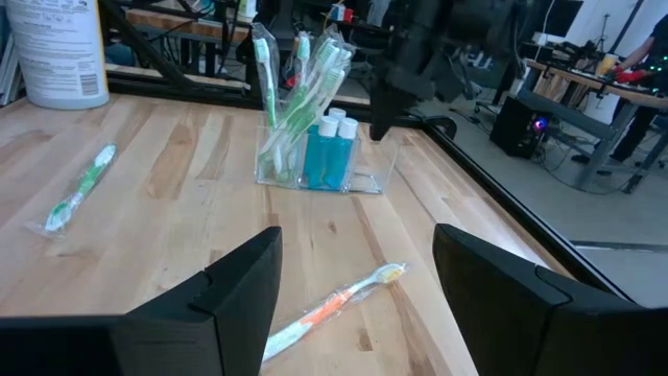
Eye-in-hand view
- What is the distance between the camera and the surface at (47, 108) (feet)?
- It's about 1.7 ft away.
- What is the distance between the camera and the surface at (215, 314) (feet)?
- It's about 0.2 ft away.
- What is the distance between the camera and the surface at (591, 125) (feet)?
- It's about 9.0 ft away.
- What is the distance between the camera and the surface at (330, 315) (feet)?
- It's about 0.9 ft away.
- What is the distance between the camera and the surface at (635, 209) (feet)?
- It's about 8.9 ft away.
- What is the distance between the camera and the surface at (556, 71) (feet)?
- It's about 10.1 ft away.
- Determine whether the surface at (585, 237) is positioned at a distance of less than 10 ft from the camera. Answer yes or no.
- yes
